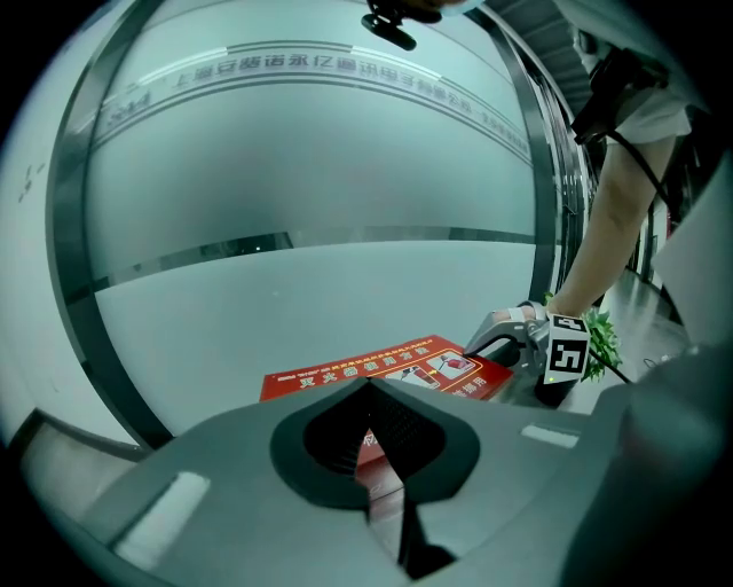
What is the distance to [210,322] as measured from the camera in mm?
344

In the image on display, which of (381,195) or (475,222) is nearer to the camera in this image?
(381,195)

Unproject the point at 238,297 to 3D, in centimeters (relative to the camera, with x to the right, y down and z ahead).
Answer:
(-30.5, 1.2, 36.0)

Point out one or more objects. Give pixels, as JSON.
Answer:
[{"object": "box", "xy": [377, 365]}]

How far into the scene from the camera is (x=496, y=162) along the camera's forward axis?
0.51 meters

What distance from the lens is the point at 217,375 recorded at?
0.33m

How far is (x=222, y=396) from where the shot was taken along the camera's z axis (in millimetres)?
288

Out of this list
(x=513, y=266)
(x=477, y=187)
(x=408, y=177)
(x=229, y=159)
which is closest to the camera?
(x=229, y=159)

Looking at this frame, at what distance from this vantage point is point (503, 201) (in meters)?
0.57

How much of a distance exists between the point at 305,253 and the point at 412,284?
1.046 feet

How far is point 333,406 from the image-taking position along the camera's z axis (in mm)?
72

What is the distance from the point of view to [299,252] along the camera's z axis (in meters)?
0.39

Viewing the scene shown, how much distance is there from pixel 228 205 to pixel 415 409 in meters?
0.47

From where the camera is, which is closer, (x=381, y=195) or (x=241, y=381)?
(x=241, y=381)

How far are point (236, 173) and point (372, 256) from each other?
15.26 inches

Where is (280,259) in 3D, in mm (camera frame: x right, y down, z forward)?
(-201, -77, 376)

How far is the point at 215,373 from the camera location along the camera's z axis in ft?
1.07

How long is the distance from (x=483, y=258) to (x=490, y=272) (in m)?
0.09
